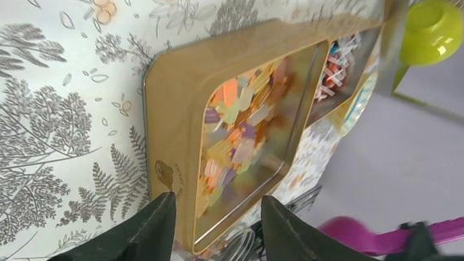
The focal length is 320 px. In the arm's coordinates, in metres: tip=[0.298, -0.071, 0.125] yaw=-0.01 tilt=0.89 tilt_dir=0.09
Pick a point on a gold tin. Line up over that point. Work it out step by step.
Gold tin: pixel (186, 75)
Spot straight below the gripper: (81, 110)
Error right in the image: about 0.059 m
Error up in the image: about 0.011 m
Image right, in the arm's axes = (cos(yaw), sin(yaw)) = (cos(-0.01), sin(-0.01)) = (1.000, -0.010)
Image up, in the arm's axes = (-sin(yaw), cos(yaw)) = (0.010, 1.000)
Move = error right * image right + error up * image up = 0.059 * (1.000, -0.010) + 0.011 * (0.010, 1.000) = (0.059, 0.010) m
Goal = tip + move = (0.298, -0.071) + (0.059, 0.010) = (0.357, -0.061) m
Length of the move = sqrt(0.059^2 + 0.010^2) = 0.060 m
Lined up already (within 0.02 m)? 0.060 >= 0.02, so no
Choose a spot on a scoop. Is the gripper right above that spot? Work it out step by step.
Scoop: pixel (344, 229)
Spot straight below the gripper: (81, 110)
Error right in the image: about 0.152 m
Error up in the image: about -0.165 m
Image right, in the arm's axes = (cos(yaw), sin(yaw)) = (cos(-0.01), sin(-0.01)) = (1.000, -0.010)
Image up, in the arm's axes = (-sin(yaw), cos(yaw)) = (0.010, 1.000)
Move = error right * image right + error up * image up = 0.152 * (1.000, -0.010) + (-0.165) * (0.010, 1.000) = (0.150, -0.167) m
Goal = tip + move = (0.298, -0.071) + (0.150, -0.167) = (0.448, -0.238) m
Length of the move = sqrt(0.150^2 + (-0.167)^2) = 0.224 m
Lined up (within 0.02 m)? 0.224 >= 0.02, so no
